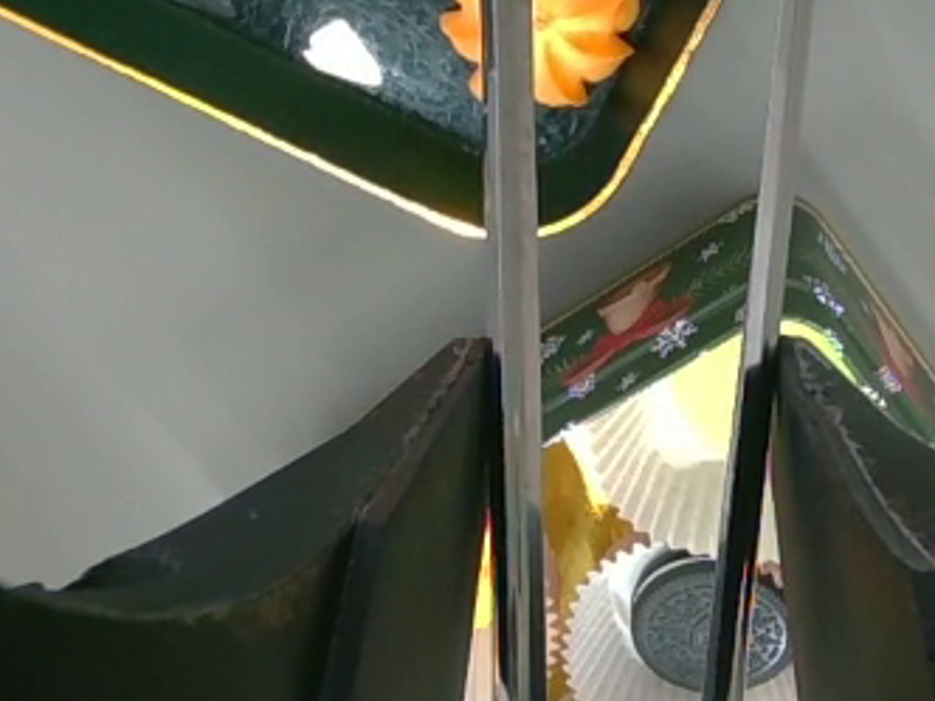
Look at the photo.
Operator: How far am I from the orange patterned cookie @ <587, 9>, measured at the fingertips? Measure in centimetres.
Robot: 10.6 centimetres
